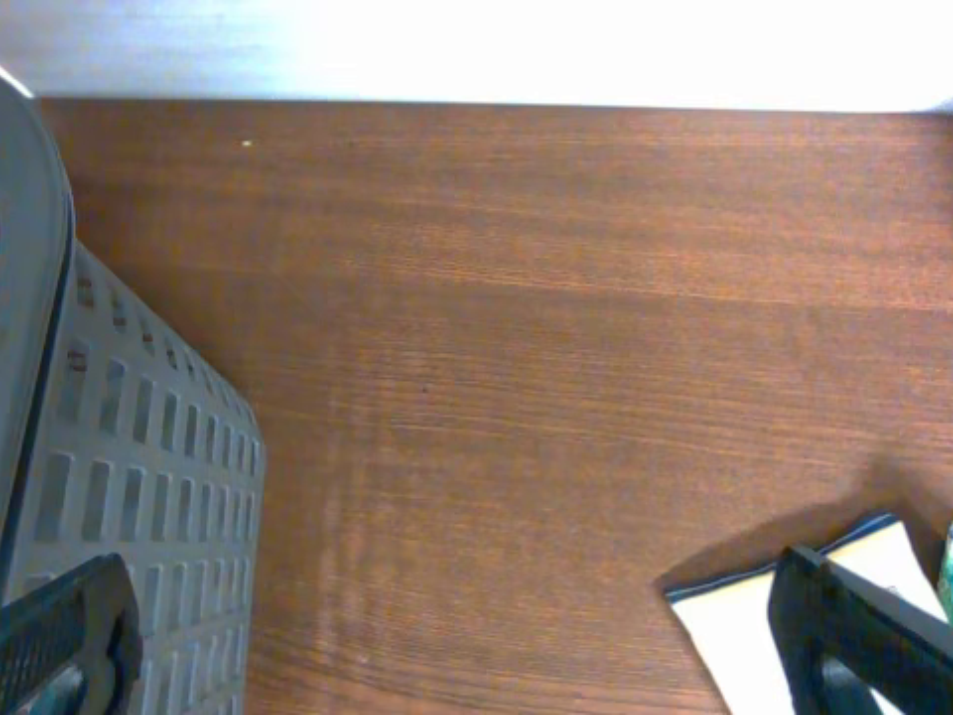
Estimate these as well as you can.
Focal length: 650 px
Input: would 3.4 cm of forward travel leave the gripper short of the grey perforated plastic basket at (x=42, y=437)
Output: yep
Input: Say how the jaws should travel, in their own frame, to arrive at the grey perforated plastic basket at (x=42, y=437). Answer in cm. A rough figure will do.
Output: 12 cm left, 3 cm down, 8 cm forward
